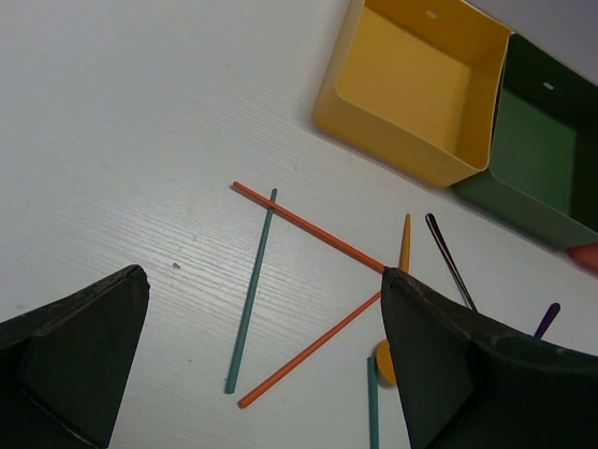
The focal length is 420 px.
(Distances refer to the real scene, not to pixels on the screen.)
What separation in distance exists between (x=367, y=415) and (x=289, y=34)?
15.57 inches

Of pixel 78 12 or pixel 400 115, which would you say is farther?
pixel 400 115

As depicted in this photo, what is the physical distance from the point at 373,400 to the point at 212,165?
26.1 centimetres

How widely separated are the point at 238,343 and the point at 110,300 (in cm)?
25.3

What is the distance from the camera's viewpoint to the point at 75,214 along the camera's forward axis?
13.24 inches

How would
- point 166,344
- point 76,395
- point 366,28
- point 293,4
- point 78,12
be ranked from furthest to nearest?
1. point 366,28
2. point 293,4
3. point 78,12
4. point 166,344
5. point 76,395

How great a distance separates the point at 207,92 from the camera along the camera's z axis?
0.408 metres

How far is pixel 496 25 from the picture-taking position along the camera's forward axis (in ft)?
1.633

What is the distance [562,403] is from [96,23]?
45.2 cm

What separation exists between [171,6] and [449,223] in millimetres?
372

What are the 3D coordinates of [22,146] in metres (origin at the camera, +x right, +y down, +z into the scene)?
(-0.229, -0.064, 0.334)

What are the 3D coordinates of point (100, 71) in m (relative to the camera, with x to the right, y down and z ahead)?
(-0.181, -0.140, 0.375)

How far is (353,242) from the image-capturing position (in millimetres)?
424

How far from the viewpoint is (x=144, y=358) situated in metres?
0.327

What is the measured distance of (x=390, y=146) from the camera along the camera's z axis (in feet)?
1.430

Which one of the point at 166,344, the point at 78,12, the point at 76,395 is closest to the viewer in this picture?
the point at 76,395

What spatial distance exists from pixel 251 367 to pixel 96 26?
1.127 ft

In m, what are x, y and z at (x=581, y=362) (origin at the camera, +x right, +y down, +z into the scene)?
(0.044, 0.021, 0.067)

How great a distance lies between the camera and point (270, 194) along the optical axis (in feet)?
1.325

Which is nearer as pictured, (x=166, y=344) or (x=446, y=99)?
(x=166, y=344)

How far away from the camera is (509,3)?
58.4 centimetres

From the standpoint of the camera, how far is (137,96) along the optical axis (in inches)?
15.02

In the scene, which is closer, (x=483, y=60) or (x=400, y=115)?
(x=400, y=115)
